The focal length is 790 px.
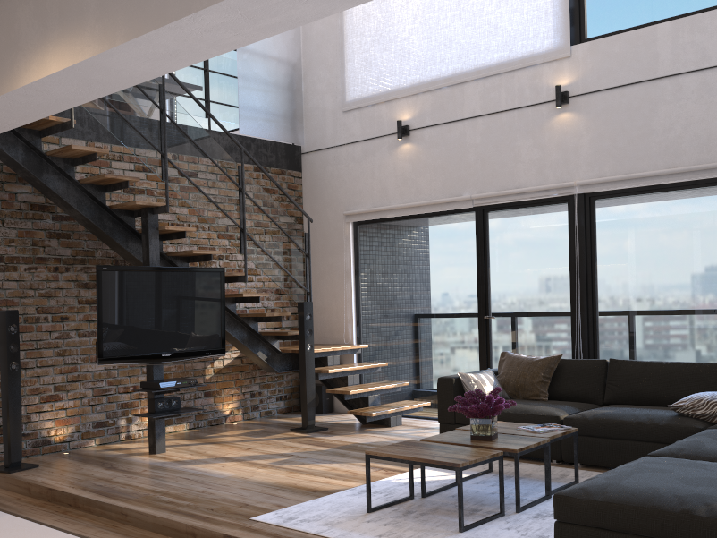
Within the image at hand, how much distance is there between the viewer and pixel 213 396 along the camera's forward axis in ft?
25.7

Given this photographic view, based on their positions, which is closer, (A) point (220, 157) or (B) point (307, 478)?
(B) point (307, 478)

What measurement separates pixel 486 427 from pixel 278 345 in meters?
3.60

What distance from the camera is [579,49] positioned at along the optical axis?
6.76 metres

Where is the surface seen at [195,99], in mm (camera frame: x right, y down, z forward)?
(-1344, -1389, 6630)

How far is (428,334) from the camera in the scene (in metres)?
7.84

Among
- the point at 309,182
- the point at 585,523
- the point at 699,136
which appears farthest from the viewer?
the point at 309,182

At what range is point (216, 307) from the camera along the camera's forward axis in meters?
6.75

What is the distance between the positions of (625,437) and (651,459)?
1359mm

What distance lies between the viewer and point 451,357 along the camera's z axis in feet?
25.1

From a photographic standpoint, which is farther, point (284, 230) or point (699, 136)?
point (284, 230)

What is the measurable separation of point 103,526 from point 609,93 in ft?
16.5

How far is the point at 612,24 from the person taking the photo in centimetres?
664

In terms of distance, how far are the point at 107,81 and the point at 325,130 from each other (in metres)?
5.13

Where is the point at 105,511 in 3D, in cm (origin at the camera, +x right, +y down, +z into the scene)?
(-155, 149, 483)

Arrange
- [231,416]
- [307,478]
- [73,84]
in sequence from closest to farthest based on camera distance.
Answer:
[73,84] → [307,478] → [231,416]

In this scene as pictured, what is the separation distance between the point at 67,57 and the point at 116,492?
9.43ft

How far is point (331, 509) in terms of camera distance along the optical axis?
4459 millimetres

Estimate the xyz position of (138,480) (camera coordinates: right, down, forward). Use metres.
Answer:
(-1.52, 1.46, 5.43)

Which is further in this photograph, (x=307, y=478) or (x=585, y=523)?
(x=307, y=478)

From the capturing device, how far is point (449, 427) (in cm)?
610

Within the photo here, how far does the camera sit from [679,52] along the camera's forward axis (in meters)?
6.21

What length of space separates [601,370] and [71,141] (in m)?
4.78
